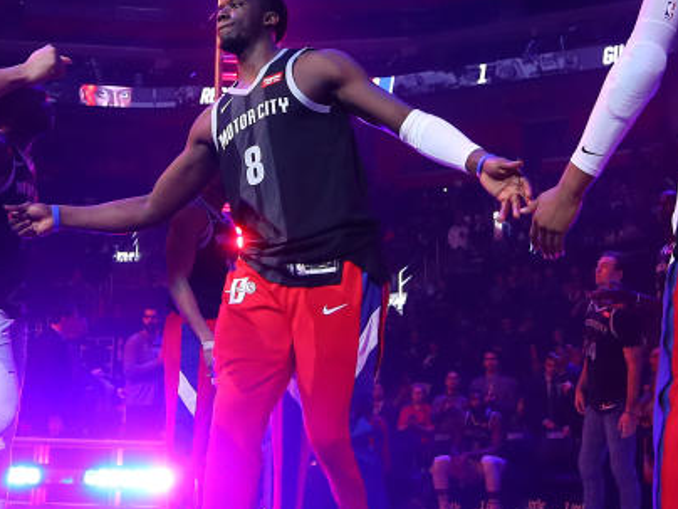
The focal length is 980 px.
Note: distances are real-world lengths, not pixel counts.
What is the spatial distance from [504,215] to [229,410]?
100 centimetres

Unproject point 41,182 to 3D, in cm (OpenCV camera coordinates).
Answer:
(-828, -201, 2658)

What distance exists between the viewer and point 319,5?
2709cm

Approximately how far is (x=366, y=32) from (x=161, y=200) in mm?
24993

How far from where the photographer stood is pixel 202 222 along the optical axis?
4383 millimetres

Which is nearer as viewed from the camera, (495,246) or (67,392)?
(67,392)

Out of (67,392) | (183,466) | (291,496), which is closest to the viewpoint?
(183,466)

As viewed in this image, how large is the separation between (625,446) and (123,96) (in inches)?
820

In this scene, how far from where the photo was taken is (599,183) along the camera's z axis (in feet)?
72.0

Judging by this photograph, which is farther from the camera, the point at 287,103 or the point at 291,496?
the point at 291,496

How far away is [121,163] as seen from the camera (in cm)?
2786

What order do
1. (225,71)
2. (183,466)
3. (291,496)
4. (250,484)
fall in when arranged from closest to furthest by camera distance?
(250,484)
(183,466)
(291,496)
(225,71)

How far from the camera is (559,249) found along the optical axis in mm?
2357

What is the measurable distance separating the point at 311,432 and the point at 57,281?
24.0 m

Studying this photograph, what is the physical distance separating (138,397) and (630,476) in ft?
27.9

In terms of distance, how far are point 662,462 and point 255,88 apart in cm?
166

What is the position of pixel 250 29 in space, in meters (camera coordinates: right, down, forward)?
(-0.29, -0.74, 3.23)

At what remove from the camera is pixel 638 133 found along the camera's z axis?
73.5ft

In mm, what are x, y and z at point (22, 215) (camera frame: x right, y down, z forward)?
(-1064, -130, 3207)

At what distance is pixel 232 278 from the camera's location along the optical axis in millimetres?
3084

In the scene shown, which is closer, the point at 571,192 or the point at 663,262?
the point at 571,192

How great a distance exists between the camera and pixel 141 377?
12.6m

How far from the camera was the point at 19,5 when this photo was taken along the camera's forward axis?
26243 millimetres
